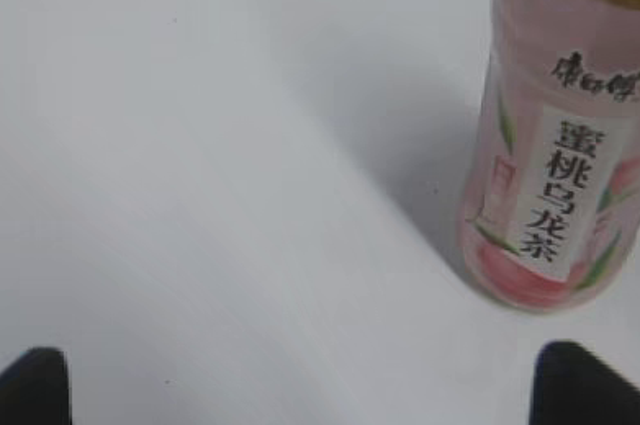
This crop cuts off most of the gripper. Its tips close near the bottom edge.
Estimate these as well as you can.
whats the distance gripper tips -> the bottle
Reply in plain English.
Looks like 12.1 centimetres.

